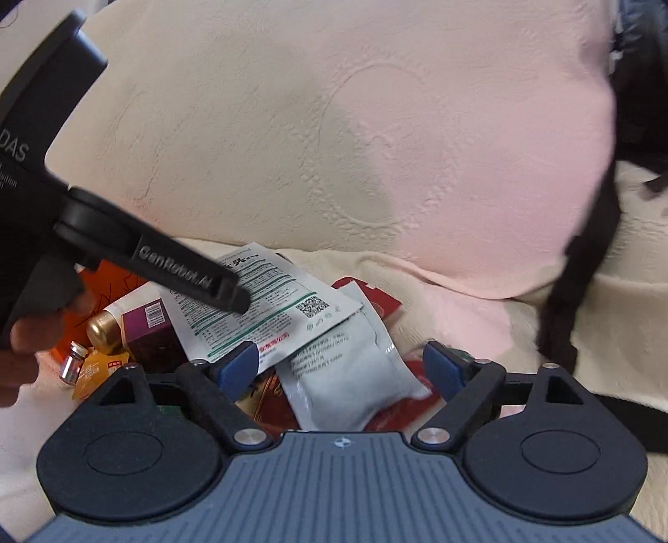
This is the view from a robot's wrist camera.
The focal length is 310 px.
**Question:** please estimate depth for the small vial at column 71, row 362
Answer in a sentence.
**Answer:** The estimated depth of the small vial at column 71, row 362 from the camera is 240 millimeters.

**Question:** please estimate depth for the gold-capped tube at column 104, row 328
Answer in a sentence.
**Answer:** The estimated depth of the gold-capped tube at column 104, row 328 from the camera is 238 millimeters.

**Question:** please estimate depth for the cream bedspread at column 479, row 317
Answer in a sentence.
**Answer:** The estimated depth of the cream bedspread at column 479, row 317 from the camera is 292 millimeters.

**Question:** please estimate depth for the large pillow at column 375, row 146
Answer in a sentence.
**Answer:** The estimated depth of the large pillow at column 375, row 146 from the camera is 295 millimeters.

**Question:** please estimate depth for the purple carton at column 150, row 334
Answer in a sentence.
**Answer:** The estimated depth of the purple carton at column 150, row 334 from the camera is 228 millimeters.

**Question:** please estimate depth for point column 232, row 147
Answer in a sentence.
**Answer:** The estimated depth of point column 232, row 147 from the camera is 344 millimeters.

